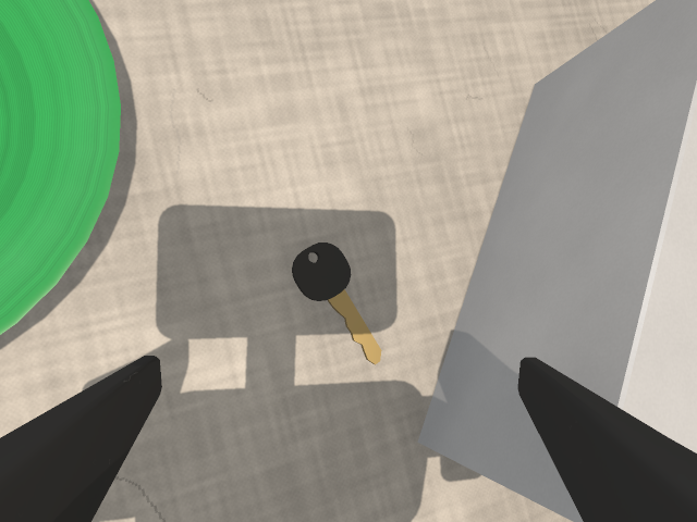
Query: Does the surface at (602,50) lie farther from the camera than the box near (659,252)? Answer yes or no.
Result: Yes.
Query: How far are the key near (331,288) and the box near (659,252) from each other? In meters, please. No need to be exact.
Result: About 0.10 m.
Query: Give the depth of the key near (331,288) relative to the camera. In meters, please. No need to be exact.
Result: About 0.18 m.
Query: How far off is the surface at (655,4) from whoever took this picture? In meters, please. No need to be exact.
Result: About 0.16 m.
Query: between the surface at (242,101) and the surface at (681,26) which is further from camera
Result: The surface at (242,101).
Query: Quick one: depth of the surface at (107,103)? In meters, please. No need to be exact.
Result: About 0.16 m.
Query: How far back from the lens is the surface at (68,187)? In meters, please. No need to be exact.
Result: About 0.15 m.
